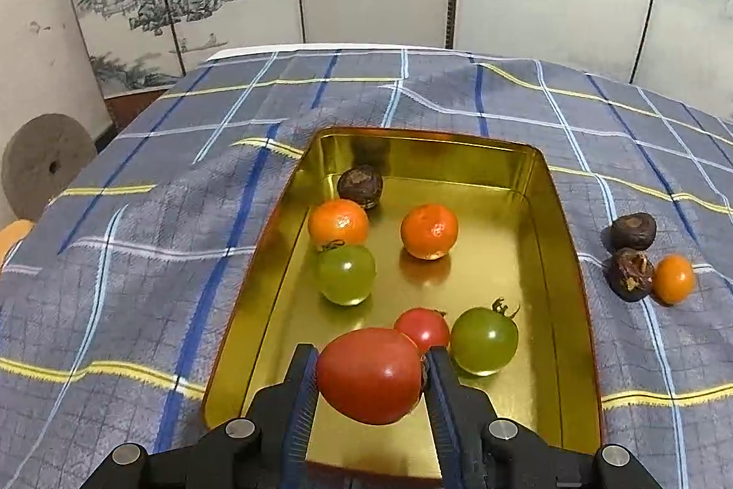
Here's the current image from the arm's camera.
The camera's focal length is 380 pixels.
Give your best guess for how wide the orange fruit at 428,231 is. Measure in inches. 1.5 inches
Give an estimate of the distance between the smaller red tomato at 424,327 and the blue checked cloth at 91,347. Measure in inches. 8.9 inches
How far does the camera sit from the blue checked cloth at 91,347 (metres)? 0.212 metres
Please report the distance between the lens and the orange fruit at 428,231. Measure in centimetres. 24.0 centimetres
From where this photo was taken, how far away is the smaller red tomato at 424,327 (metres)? 0.193 metres
